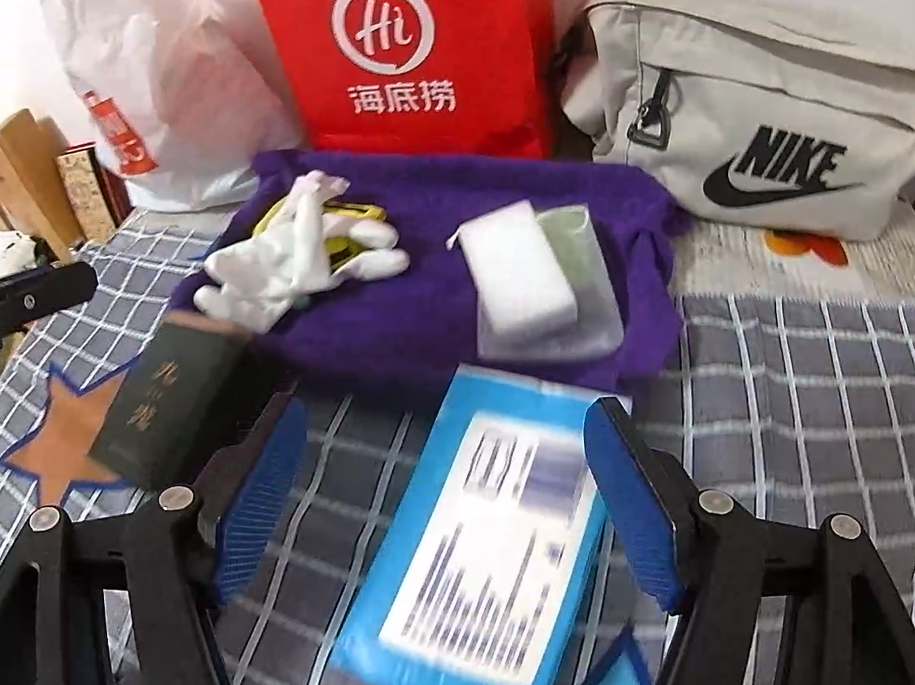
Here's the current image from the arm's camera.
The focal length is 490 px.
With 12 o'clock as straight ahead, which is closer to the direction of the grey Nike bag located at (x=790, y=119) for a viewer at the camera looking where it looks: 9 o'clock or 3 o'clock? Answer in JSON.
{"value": "3 o'clock"}
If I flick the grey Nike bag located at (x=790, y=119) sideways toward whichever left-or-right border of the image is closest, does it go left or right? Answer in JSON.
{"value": "right"}
